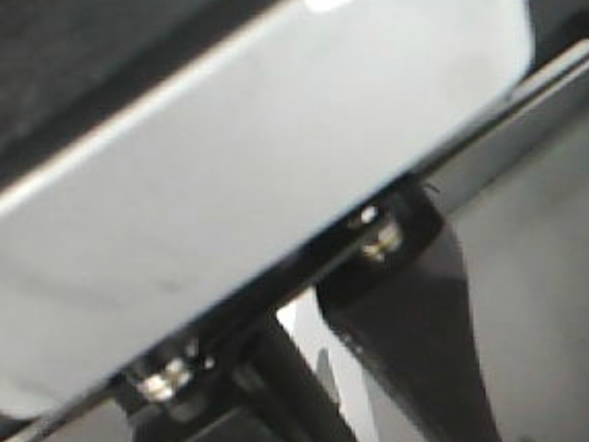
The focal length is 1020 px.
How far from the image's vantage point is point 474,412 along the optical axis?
0.181 metres

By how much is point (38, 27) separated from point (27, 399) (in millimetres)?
34

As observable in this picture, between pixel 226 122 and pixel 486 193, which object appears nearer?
pixel 226 122

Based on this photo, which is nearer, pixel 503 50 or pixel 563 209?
pixel 503 50

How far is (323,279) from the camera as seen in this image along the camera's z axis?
0.550 feet

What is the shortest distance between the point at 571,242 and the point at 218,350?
1.065m

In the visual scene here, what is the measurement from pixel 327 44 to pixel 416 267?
0.257 feet

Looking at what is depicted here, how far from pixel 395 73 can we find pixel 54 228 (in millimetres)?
33

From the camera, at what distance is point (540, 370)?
3.756 ft

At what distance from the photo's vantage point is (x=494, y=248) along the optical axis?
48.80 inches

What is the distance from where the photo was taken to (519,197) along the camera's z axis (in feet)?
4.070

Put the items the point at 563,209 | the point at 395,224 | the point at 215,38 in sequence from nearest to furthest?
1. the point at 215,38
2. the point at 395,224
3. the point at 563,209

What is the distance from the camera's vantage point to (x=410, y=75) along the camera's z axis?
9.4 cm

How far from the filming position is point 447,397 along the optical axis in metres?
0.177

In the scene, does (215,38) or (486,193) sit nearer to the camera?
(215,38)

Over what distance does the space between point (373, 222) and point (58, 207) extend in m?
0.081

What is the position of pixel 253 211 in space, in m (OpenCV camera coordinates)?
(-0.004, -0.001, 0.096)

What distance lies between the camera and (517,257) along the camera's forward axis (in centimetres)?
121.3

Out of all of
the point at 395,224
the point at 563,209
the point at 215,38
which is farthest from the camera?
the point at 563,209

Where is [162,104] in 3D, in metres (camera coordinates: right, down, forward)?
(-0.011, -0.010, 0.087)

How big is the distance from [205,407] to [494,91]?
0.277 ft

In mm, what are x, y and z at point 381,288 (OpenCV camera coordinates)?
(14, 11, 162)

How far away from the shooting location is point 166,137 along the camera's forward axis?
0.088m
